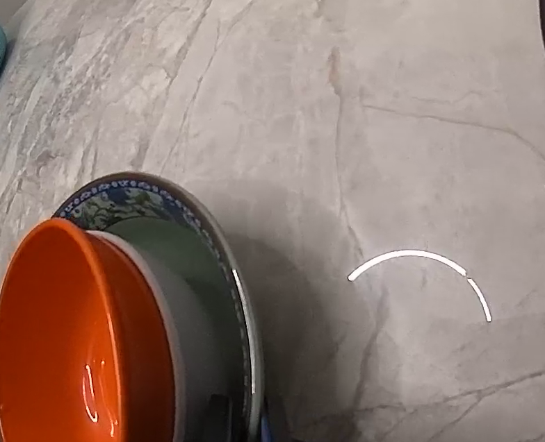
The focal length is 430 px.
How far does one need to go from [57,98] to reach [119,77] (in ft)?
0.328

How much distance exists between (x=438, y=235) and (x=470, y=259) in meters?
0.014

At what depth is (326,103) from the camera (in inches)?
7.26

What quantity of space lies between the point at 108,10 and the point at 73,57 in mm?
56

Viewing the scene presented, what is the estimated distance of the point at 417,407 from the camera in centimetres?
13.0

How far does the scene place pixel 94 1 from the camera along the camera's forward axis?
0.371 meters

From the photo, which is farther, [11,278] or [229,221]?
[229,221]

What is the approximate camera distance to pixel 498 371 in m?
0.119

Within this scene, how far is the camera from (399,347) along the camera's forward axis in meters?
0.140

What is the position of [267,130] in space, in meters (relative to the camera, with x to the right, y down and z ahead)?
(-0.002, -0.043, 0.198)

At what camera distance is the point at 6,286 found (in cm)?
15.0

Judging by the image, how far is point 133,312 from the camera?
0.352 feet

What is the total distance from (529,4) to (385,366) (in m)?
0.166

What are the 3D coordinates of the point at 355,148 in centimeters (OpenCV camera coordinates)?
(3.4, -3.0, 17.1)

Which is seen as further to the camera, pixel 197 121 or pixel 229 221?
pixel 197 121

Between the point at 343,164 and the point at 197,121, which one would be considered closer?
the point at 343,164

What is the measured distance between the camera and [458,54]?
0.157 m

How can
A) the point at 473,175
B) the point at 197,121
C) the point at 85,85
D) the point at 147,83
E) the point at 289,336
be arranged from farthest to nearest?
the point at 85,85
the point at 147,83
the point at 197,121
the point at 289,336
the point at 473,175

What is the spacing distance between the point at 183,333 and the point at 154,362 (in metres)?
0.013

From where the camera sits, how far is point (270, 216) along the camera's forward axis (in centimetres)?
18.4

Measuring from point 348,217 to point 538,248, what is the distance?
0.073 metres

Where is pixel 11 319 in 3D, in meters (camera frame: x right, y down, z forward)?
(-0.112, 0.039, 0.155)

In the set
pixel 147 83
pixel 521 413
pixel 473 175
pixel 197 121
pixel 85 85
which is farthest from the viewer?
pixel 85 85
